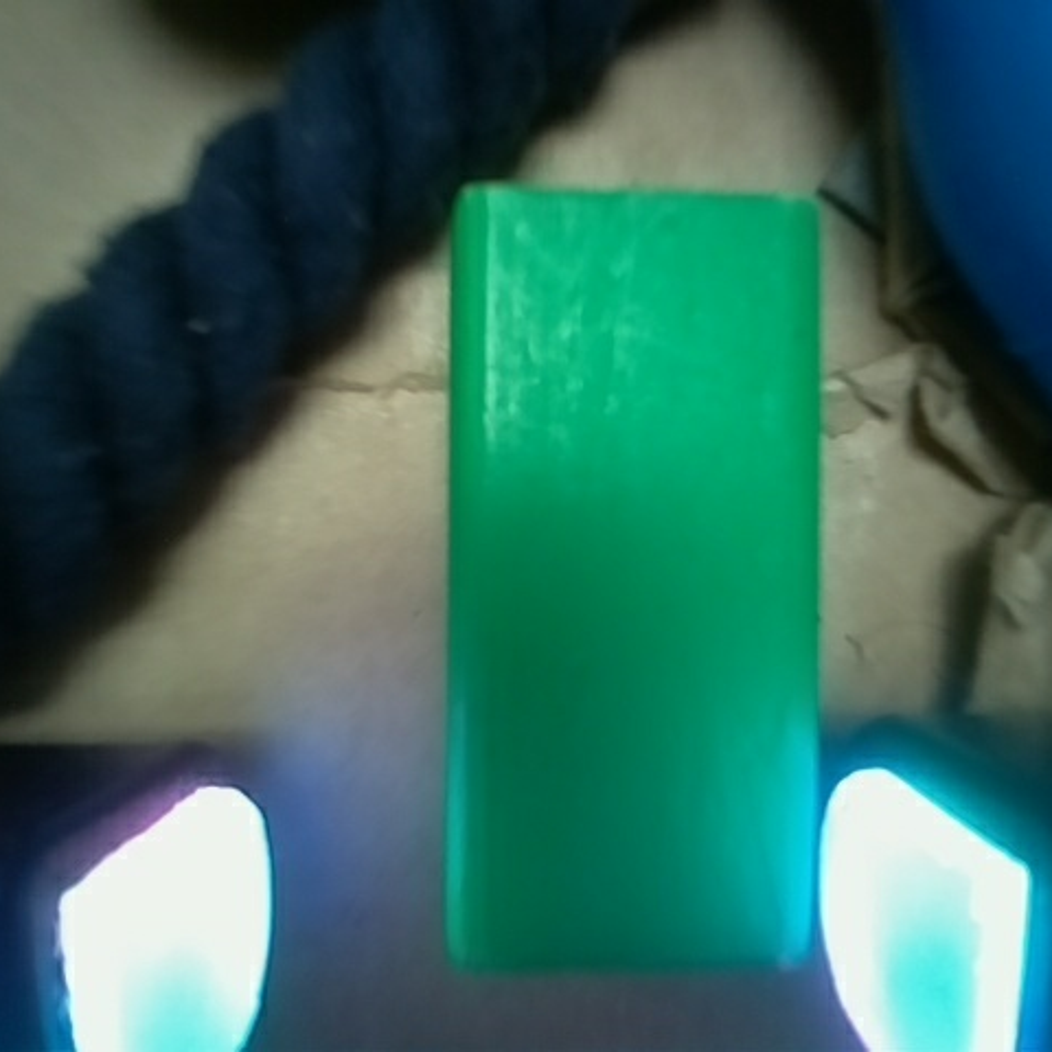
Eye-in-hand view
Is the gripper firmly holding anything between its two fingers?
No, there's a gap on the left
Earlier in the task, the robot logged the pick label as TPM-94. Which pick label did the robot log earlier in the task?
The robot logged the pick label TPM-94.
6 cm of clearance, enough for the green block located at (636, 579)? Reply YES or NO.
YES
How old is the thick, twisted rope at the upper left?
The photo gives no way to tell how old the rope is.
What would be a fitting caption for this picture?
A green rectangular block lies between two brightly glowing gripper fingers.
